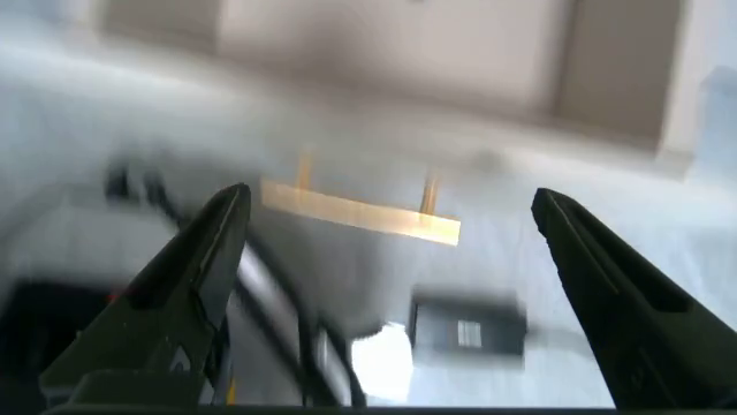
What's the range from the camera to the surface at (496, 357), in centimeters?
Somewhere near 74.8 centimeters.
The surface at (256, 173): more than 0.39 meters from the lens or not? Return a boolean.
true
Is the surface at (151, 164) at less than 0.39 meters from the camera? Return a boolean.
false
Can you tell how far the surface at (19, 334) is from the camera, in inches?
The camera is 19.0 inches from the surface at (19, 334).
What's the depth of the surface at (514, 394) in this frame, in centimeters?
About 75.7 centimeters.
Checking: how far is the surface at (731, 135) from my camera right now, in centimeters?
Its depth is about 74.7 centimeters.
